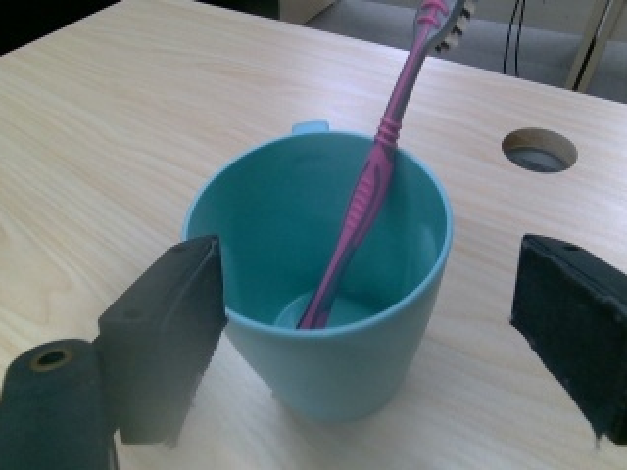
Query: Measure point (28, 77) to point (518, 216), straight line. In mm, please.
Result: 486 mm
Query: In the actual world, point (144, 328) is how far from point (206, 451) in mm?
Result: 149 mm
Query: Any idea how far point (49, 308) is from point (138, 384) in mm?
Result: 220 mm
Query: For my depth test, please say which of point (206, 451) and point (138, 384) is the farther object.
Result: point (206, 451)
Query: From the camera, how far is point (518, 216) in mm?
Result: 253 mm
